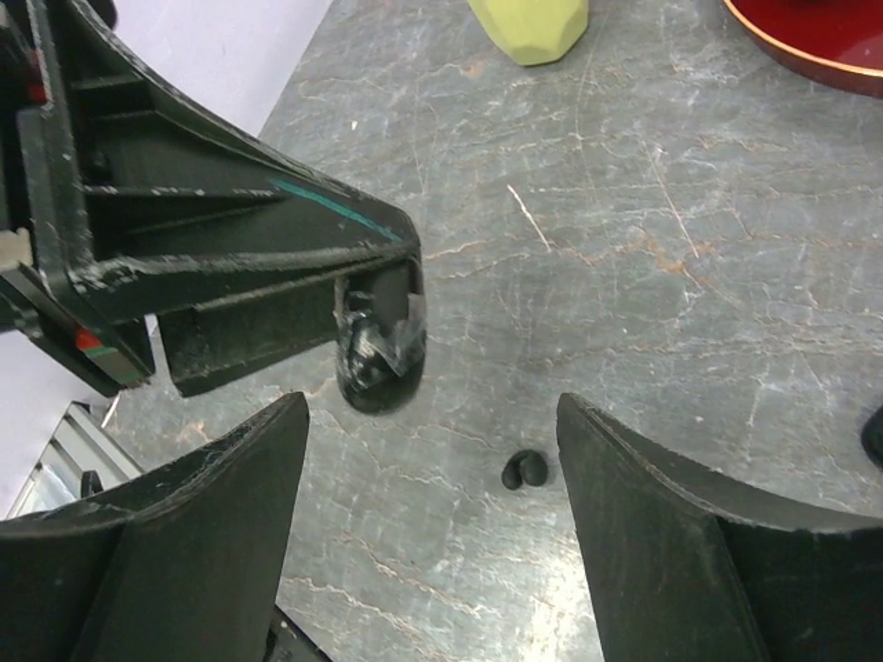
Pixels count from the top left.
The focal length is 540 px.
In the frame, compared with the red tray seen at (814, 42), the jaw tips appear lower.
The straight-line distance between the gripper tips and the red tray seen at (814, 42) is 32 cm.
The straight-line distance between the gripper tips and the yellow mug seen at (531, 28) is 33 cm.
